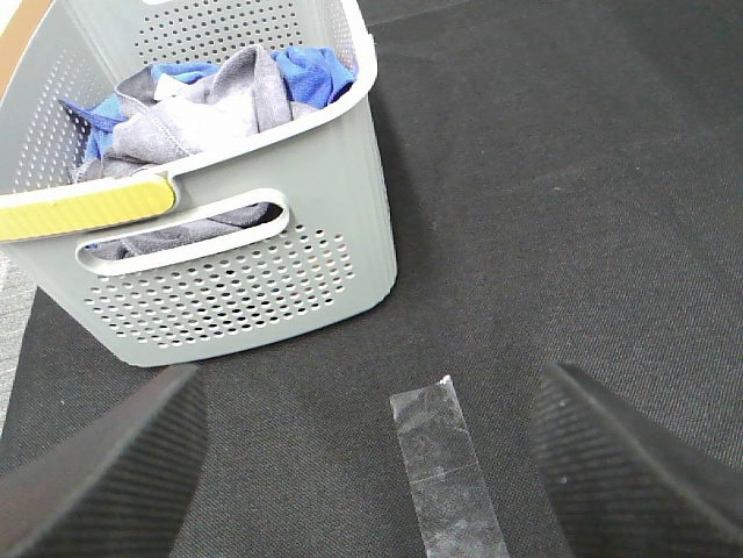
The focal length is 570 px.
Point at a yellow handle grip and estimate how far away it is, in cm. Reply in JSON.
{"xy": [87, 208], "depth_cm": 29.1}
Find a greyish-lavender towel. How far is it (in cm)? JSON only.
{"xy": [203, 111], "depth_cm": 44.2}
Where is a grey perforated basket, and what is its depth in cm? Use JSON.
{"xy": [268, 280], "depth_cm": 37.8}
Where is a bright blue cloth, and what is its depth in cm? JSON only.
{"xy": [308, 72], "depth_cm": 50.2}
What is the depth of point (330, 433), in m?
0.387
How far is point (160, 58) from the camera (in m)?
0.612
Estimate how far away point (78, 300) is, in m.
0.365
